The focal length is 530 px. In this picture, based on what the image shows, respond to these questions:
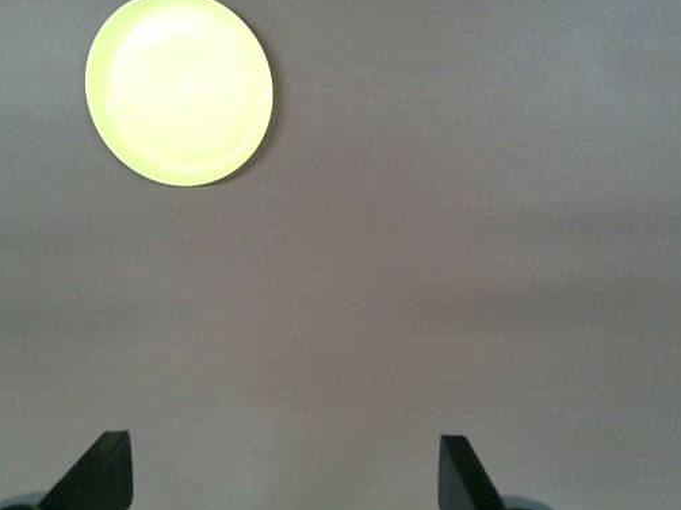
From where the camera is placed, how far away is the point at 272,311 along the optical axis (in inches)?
23.47

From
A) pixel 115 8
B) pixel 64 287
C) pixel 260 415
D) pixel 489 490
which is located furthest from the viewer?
pixel 260 415

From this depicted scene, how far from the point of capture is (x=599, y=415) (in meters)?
0.642

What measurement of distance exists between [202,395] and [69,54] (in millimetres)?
400

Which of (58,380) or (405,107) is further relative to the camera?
(58,380)

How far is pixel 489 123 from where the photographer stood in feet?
1.786

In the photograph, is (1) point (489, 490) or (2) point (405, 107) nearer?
(1) point (489, 490)

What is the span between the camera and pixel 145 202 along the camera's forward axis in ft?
1.832

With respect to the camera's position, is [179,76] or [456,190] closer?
[179,76]

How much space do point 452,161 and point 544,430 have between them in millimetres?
353

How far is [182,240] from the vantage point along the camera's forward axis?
0.571 m

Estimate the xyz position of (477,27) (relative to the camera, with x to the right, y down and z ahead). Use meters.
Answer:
(0.134, -0.224, 0.519)

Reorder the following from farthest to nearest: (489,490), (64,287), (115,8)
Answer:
(64,287) → (115,8) → (489,490)

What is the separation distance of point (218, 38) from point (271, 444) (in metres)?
0.468

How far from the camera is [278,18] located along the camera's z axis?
1.679 feet

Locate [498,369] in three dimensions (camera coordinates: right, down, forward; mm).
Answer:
(186, 136, 622)

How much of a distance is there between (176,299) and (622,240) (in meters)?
0.500

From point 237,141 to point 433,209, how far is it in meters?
0.219

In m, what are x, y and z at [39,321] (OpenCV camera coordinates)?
(-0.348, 0.077, 0.592)

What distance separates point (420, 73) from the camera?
52.9cm

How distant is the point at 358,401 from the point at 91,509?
1.731ft

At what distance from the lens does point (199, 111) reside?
1.738 ft

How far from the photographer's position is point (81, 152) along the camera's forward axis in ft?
1.780
